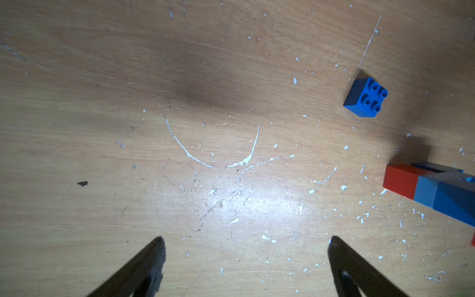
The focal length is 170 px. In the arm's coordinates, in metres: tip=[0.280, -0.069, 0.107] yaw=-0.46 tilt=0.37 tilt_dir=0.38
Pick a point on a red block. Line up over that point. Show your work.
Red block: pixel (401, 175)
Going straight down, the gripper lands at: (218, 178)
Offset right in the picture ≈ 0.248 m
Offset up in the picture ≈ -0.010 m
Picture right, in the arm's axes = (cos(yaw), sin(yaw)) = (cos(-0.46), sin(-0.46)) = (0.896, -0.444)
Picture up, in the arm's axes = (-sin(yaw), cos(yaw)) = (0.444, 0.896)
Move = offset right · picture right + offset up · picture up = 0.248 · (0.896, -0.444) + (-0.010) · (0.444, 0.896) = (0.218, -0.119) m
Goal = tip + move = (0.280, -0.069) + (0.218, -0.119) = (0.498, -0.188) m
Distance to move = √(0.218² + (-0.119)²) = 0.248 m
Lined up before the move (within 0.02 m)? 0.248 ≥ 0.02, so no
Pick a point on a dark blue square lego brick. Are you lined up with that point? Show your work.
Dark blue square lego brick: pixel (367, 96)
Going straight down, the gripper lands at: (218, 178)
Offset right in the picture ≈ 0.166 m
Offset up in the picture ≈ 0.087 m
Picture right, in the arm's axes = (cos(yaw), sin(yaw)) = (cos(-0.46), sin(-0.46)) = (0.896, -0.444)
Picture up, in the arm's axes = (-sin(yaw), cos(yaw)) = (0.444, 0.896)
Move = offset right · picture right + offset up · picture up = 0.166 · (0.896, -0.444) + 0.087 · (0.444, 0.896) = (0.187, 0.004) m
Goal = tip + move = (0.280, -0.069) + (0.187, 0.004) = (0.467, -0.065) m
Distance to move = √(0.187² + 0.004²) = 0.187 m
Lined up (within 0.02 m)? 0.187 ≥ 0.02, so no
